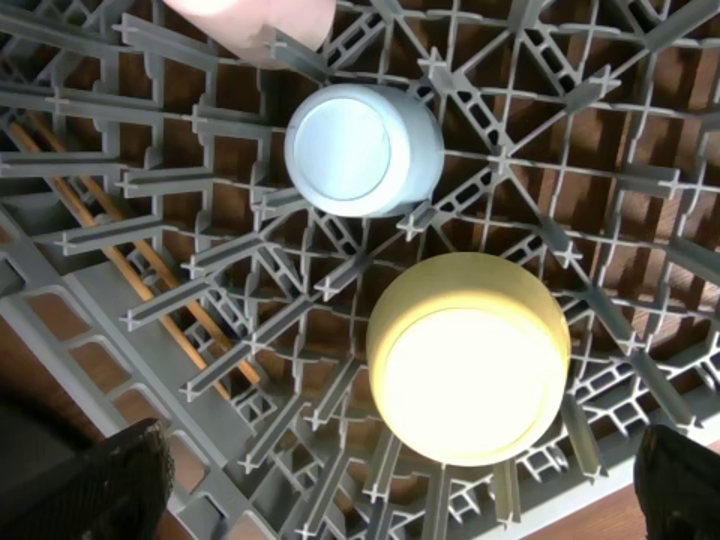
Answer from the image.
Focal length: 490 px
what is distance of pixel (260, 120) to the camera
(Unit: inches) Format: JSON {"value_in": 12.4}
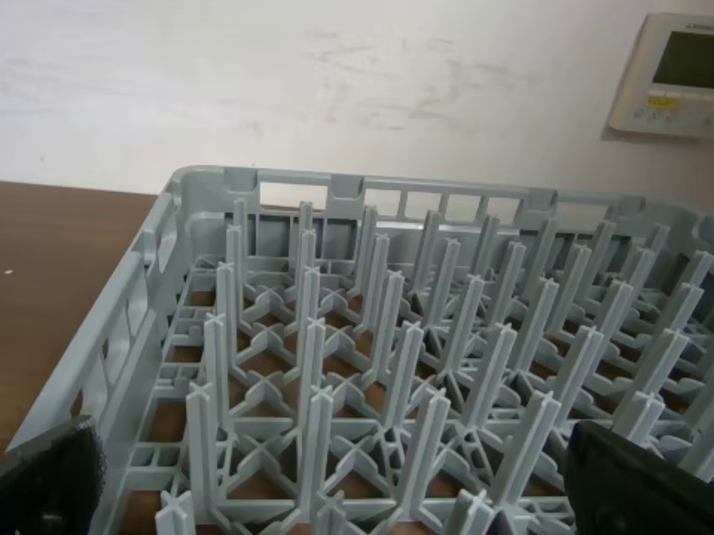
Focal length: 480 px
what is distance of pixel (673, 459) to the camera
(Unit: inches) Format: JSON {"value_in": 12.3}
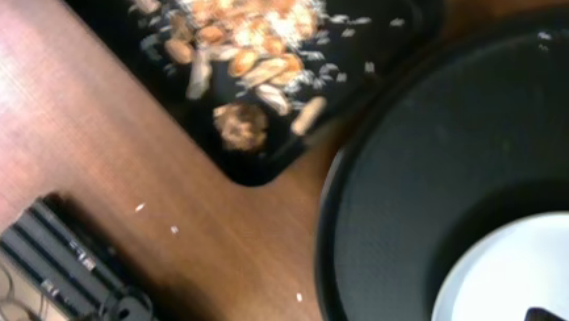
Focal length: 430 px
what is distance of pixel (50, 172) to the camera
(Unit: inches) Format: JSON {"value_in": 14.1}
